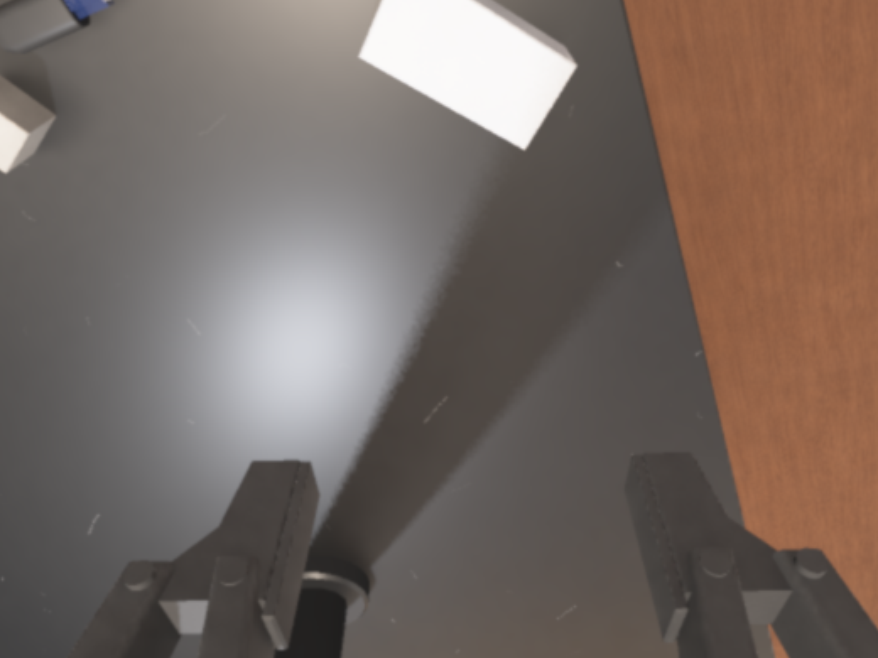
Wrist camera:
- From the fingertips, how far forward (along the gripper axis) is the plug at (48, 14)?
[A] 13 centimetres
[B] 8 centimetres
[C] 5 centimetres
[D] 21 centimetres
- D
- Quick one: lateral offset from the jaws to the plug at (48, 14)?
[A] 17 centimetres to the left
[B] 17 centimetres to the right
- A
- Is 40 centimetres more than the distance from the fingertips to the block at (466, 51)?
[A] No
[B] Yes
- B
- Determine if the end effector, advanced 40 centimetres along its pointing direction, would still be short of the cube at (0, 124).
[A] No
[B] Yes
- A
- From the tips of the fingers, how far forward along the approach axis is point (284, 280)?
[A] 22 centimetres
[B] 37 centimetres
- A
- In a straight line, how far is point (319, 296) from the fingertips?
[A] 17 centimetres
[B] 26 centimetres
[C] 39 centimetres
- B
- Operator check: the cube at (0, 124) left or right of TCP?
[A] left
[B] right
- A
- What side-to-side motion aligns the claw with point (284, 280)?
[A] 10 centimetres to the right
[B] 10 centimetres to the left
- B
